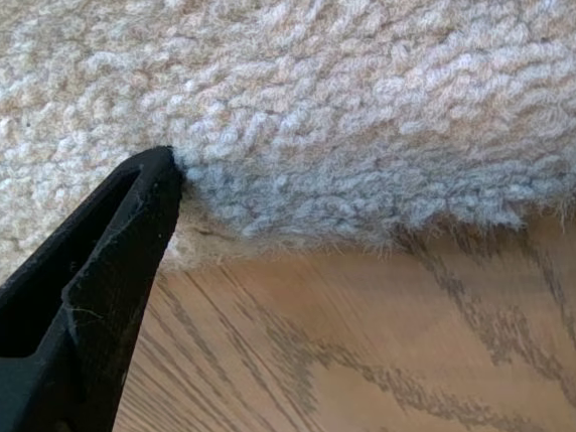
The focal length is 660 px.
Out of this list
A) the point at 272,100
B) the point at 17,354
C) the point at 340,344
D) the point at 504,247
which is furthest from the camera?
the point at 340,344

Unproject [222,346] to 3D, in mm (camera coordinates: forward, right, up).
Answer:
(195, -19, -38)

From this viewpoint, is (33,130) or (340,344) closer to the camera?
(33,130)

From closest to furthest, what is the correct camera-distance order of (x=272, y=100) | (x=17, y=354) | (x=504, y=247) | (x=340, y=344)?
(x=17, y=354)
(x=272, y=100)
(x=504, y=247)
(x=340, y=344)

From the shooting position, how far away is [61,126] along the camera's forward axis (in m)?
0.131

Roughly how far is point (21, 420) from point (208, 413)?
16.4 centimetres

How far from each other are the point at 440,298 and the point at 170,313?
73 mm

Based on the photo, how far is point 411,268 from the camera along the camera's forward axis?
159mm

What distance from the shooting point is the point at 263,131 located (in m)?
0.123

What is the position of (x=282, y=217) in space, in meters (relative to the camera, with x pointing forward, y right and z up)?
(0.139, -0.001, 0.000)

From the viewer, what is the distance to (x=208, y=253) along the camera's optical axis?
15.8cm

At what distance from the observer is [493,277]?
0.159 m

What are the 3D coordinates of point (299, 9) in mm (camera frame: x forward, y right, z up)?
(107, 2, 34)

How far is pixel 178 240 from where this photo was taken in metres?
0.154

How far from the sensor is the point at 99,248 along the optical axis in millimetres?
99

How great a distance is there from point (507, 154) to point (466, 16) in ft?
0.097

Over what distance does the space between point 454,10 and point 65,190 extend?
87mm

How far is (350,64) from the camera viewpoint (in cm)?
11.1

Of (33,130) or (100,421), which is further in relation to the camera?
(33,130)

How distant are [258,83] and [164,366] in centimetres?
11.8

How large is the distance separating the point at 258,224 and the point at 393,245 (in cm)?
3.3

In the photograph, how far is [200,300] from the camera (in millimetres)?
177

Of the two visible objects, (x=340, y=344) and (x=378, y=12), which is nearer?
(x=378, y=12)
